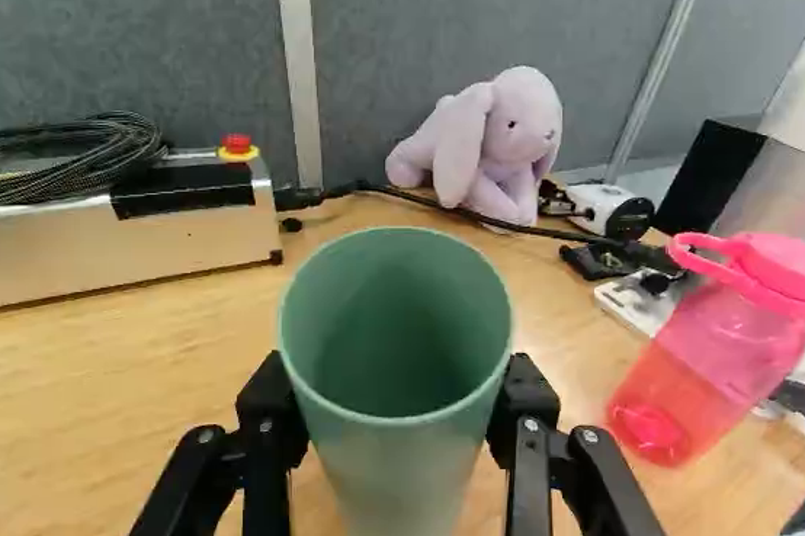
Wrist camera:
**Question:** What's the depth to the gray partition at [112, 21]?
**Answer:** 37.8 centimeters

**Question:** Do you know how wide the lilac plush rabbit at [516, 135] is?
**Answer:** 20.4 centimeters

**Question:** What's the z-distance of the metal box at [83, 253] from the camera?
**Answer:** 31.7 centimeters

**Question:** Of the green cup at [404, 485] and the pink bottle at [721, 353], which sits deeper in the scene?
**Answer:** the pink bottle

